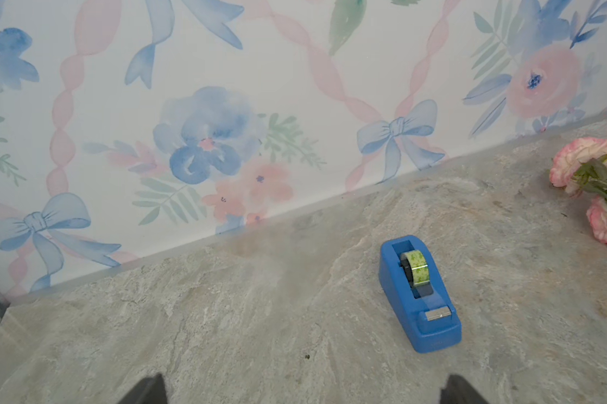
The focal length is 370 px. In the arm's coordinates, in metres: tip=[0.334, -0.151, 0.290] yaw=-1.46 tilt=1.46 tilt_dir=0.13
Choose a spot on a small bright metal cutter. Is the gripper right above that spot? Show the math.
Small bright metal cutter: pixel (438, 314)
Going straight down, the gripper lands: below the picture
Offset right in the picture: about 0.099 m
Offset up in the picture: about 0.186 m
Picture right, in the arm's axes = (cos(yaw), sin(yaw)) = (cos(-1.46), sin(-1.46)) = (0.111, -0.994)
Picture up, in the arm's axes = (-sin(yaw), cos(yaw)) = (0.994, 0.111)
Move = offset right * picture right + offset up * picture up = 0.099 * (0.111, -0.994) + 0.186 * (0.994, 0.111) = (0.196, -0.078) m
Target = tip + move = (0.334, -0.151) + (0.196, -0.078) = (0.530, -0.229) m
Distance to move = sqrt(0.196^2 + (-0.078)^2) = 0.211 m
Lined up (within 0.02 m)? 0.211 >= 0.02, so no
